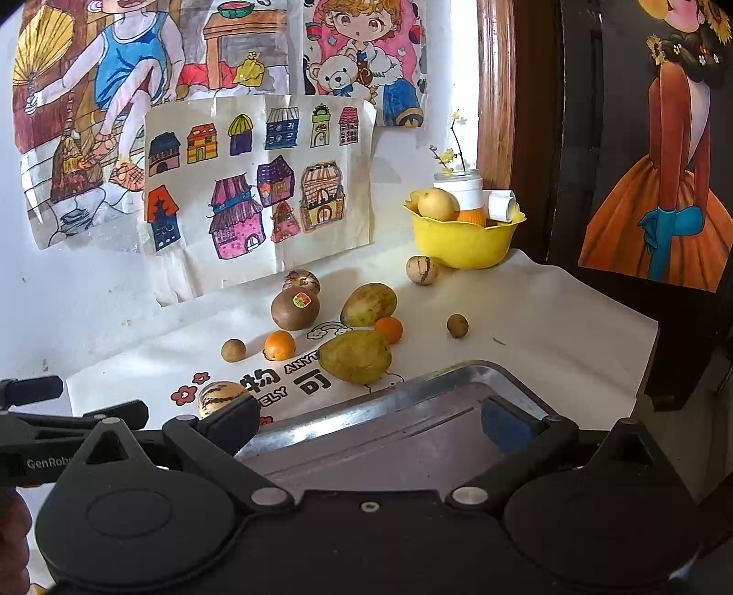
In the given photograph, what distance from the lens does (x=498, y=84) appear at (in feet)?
1.61

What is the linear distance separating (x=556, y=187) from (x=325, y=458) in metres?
0.78

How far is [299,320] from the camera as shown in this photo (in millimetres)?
410

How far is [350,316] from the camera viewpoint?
0.41 metres

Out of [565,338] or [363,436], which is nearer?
[363,436]

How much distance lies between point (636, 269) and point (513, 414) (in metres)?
0.97

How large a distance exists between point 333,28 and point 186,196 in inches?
13.09

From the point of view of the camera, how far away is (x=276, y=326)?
1.445 feet

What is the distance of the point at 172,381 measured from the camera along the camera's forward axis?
0.35m

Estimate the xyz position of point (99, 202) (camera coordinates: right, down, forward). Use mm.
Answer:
(-324, -134, 296)

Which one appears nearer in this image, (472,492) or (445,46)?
(472,492)

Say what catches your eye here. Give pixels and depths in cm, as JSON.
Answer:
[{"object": "metal tray", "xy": [412, 440], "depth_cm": 29.2}]

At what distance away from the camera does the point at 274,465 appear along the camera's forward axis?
0.27 meters

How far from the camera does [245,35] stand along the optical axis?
12.18 inches

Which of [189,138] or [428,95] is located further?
[428,95]

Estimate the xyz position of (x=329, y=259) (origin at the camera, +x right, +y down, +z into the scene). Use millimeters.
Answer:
(-69, -94, 570)

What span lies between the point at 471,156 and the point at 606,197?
1.319 ft

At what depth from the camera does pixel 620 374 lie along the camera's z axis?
33.9 centimetres
